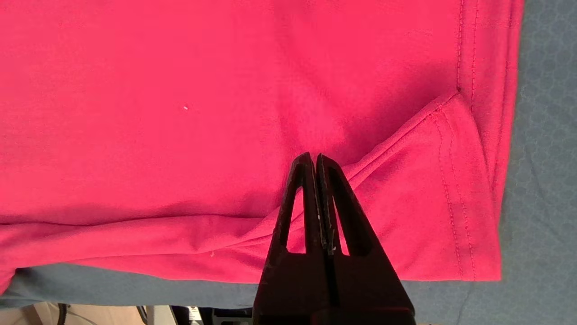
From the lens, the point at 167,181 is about 209 mm away.
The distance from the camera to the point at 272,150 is 183 mm.
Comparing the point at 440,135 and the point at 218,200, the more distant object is the point at 218,200.
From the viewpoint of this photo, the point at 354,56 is 163 mm away.
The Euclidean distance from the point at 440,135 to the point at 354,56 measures 65 mm.
